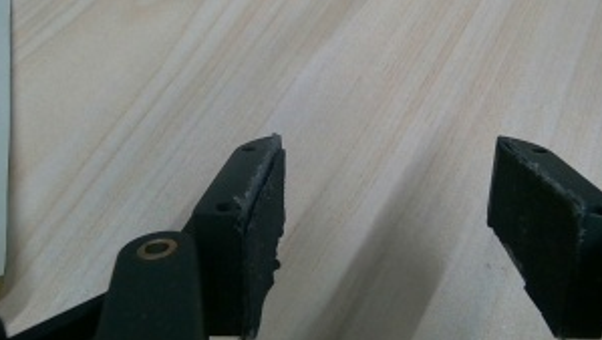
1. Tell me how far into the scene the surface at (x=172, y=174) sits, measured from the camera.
Maybe 5.2 in.
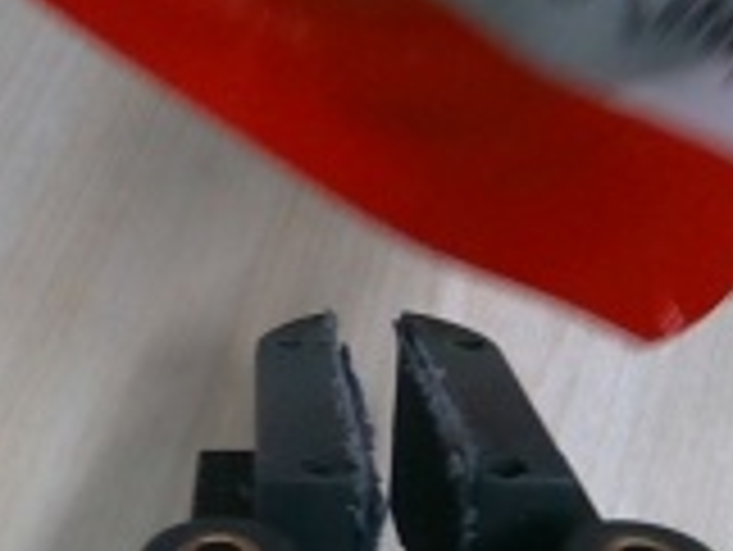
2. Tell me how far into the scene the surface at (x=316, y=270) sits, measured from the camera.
Maybe 5.4 in.
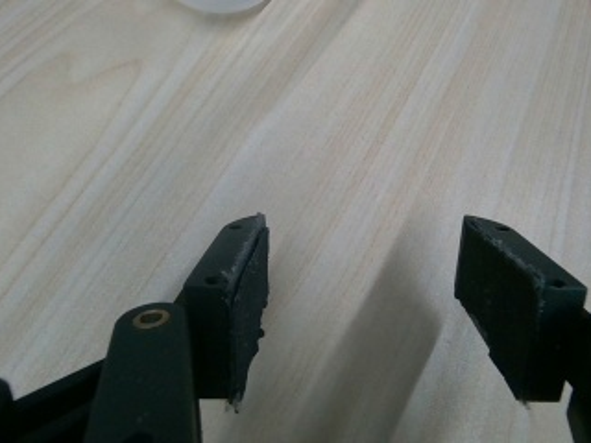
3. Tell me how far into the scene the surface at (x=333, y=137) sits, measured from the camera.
Maybe 5.3 in.
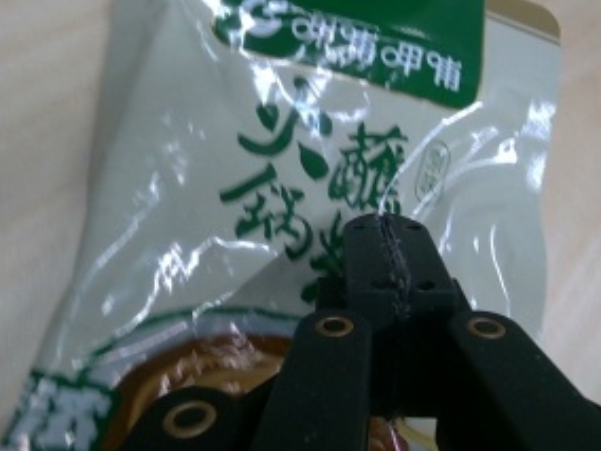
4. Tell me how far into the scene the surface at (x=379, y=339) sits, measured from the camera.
Maybe 3.1 in.
